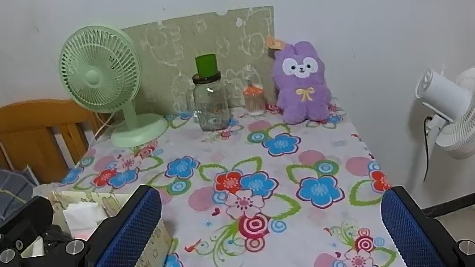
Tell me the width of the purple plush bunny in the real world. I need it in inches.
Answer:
I'd put it at 4.7 inches.
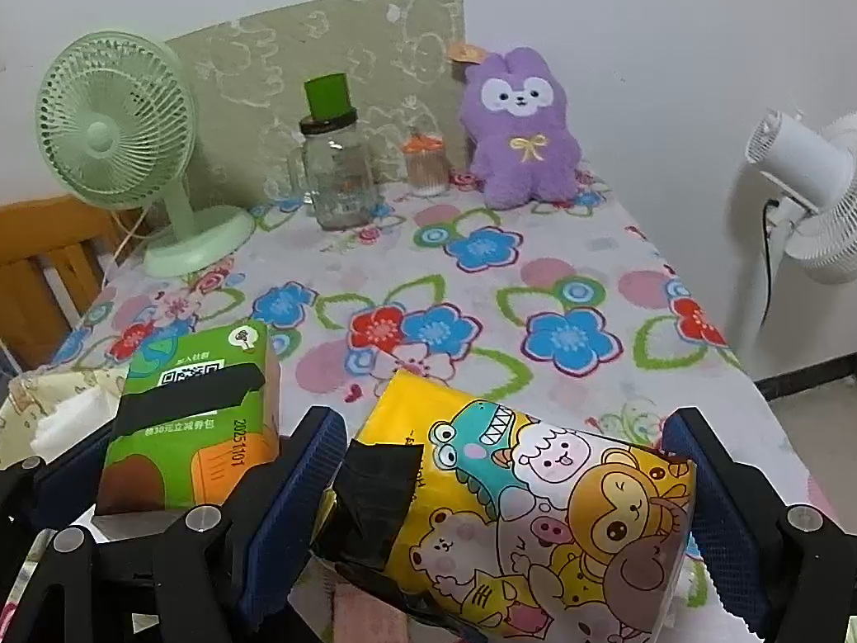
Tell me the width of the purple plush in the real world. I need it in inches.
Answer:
I'd put it at 4.6 inches.
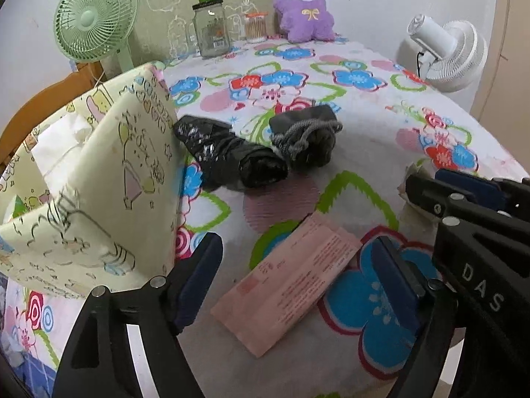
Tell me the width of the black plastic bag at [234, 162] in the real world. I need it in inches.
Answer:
I'd put it at 2.0 inches.
